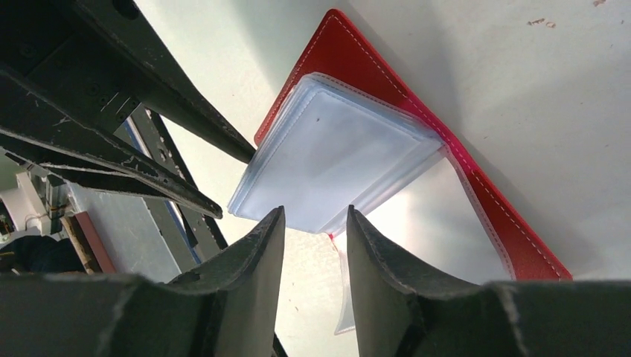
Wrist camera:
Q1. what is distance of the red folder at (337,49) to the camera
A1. about 0.163 m

